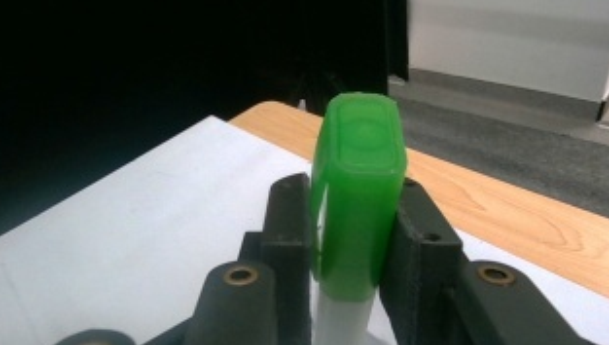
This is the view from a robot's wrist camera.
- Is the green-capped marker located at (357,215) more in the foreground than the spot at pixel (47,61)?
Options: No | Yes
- Yes
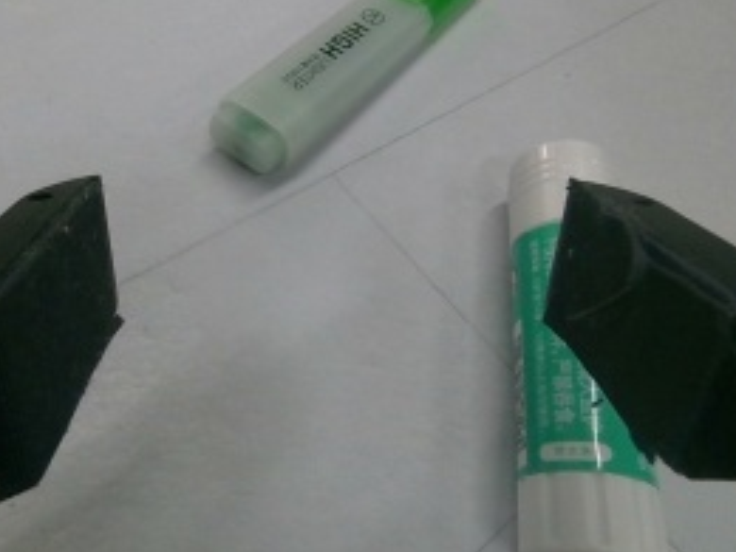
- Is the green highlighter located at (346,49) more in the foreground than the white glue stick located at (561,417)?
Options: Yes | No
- No
